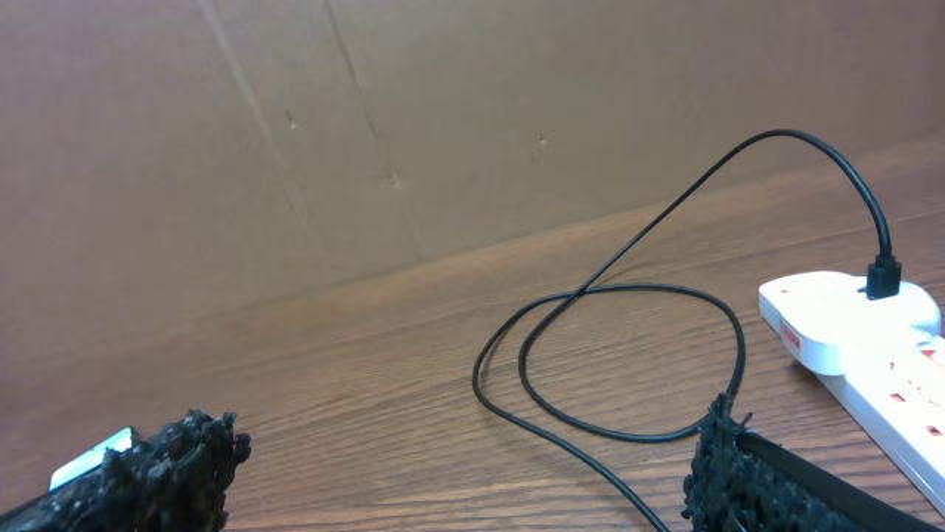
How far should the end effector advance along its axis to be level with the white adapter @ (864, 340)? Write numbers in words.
Six inches.
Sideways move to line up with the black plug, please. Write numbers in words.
Right: nine inches.
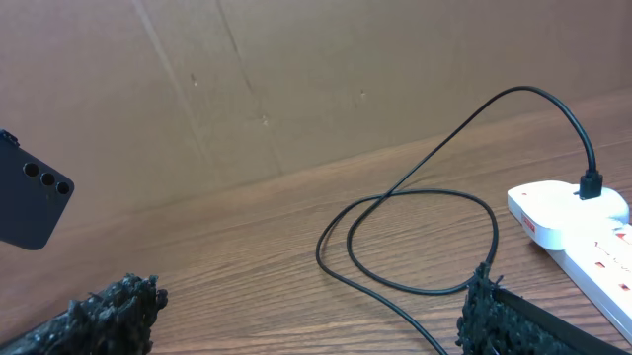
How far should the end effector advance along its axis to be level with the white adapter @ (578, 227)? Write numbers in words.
Six inches.
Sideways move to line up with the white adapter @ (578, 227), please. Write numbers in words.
Right: eight inches.
